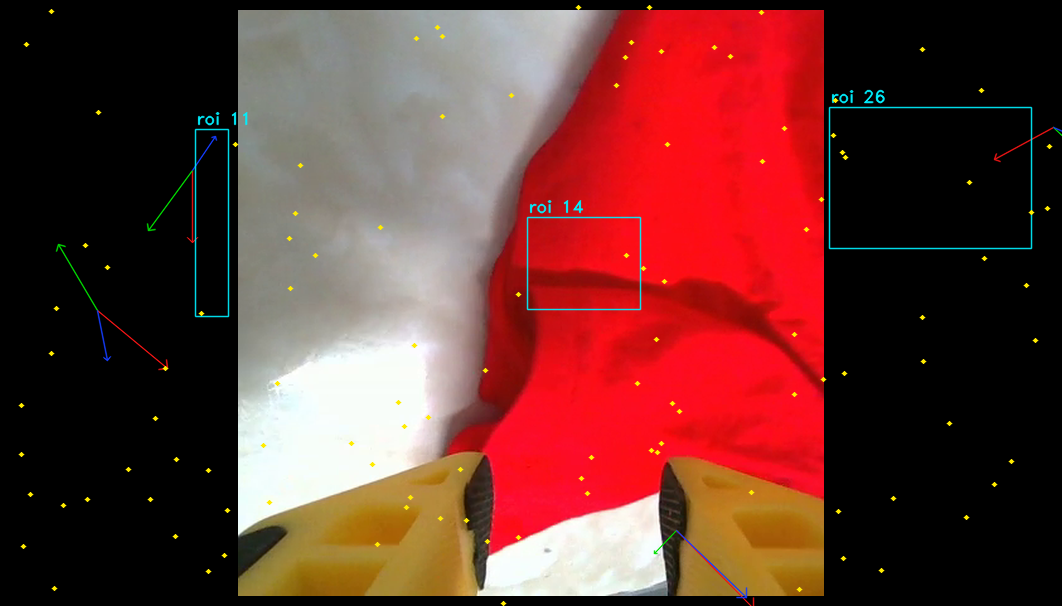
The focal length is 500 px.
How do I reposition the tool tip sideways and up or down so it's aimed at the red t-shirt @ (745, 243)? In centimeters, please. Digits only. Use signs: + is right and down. (5.6, -1.5)
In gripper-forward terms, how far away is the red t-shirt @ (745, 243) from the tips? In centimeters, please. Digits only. 8.8
